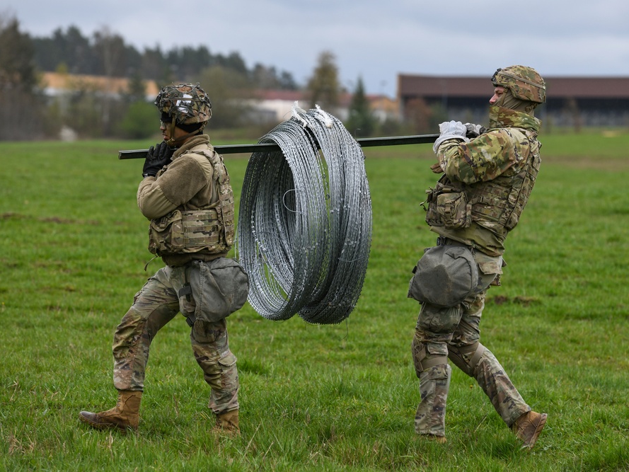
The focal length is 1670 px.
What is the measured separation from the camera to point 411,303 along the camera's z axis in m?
20.6

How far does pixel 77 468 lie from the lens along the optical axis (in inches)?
365

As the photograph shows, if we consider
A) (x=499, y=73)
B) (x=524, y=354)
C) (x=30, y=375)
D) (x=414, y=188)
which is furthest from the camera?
(x=414, y=188)

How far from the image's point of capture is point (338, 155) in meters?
11.7

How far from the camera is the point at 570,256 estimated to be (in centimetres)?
2566

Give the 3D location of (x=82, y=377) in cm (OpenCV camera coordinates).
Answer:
(-187, 114, 1348)

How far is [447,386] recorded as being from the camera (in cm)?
1120

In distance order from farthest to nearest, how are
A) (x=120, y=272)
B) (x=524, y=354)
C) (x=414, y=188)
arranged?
1. (x=414, y=188)
2. (x=120, y=272)
3. (x=524, y=354)

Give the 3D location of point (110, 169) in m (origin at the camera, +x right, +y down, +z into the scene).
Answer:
(-6.27, -2.05, 51.43)

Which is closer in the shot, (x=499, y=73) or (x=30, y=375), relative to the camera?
(x=499, y=73)

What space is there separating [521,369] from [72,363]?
4152 mm

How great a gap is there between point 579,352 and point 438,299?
259 inches

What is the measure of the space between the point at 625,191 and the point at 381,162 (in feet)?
83.2

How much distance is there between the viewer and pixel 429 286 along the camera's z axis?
10.7m

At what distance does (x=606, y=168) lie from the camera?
5929 cm

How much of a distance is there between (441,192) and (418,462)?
178cm

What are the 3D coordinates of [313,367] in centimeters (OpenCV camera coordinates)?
(-1, 119, 1516)

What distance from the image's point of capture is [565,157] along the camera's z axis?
238 feet

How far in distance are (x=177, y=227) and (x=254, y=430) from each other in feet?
5.08

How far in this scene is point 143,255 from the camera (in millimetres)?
25217

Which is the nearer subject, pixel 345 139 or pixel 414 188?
pixel 345 139

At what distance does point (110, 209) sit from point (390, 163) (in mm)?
29436

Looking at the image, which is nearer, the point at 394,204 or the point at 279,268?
the point at 279,268
